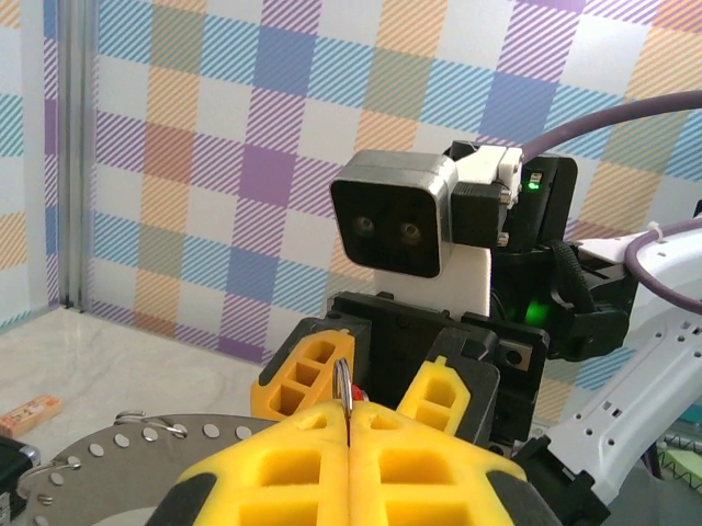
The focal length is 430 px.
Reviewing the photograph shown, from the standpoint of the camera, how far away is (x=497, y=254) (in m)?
0.224

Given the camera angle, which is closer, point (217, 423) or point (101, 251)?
point (217, 423)

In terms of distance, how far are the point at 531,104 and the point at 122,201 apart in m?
0.689

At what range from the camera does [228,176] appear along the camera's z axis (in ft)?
2.355

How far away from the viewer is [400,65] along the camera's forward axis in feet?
2.042

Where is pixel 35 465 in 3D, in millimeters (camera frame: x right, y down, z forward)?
(-283, 184, 390)

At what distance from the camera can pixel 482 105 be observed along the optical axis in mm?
619

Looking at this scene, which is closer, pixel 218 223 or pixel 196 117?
pixel 196 117

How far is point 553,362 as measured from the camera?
704 millimetres

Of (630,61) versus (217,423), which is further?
(630,61)

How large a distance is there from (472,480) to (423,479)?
0.047ft

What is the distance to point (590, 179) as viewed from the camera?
2.036 feet

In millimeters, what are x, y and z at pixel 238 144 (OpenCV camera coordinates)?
(-173, -196, 699)

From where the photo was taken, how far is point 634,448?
0.376 metres

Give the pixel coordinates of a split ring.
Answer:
(341,378)

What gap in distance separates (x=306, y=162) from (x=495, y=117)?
0.956 feet

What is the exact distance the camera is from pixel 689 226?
341 mm
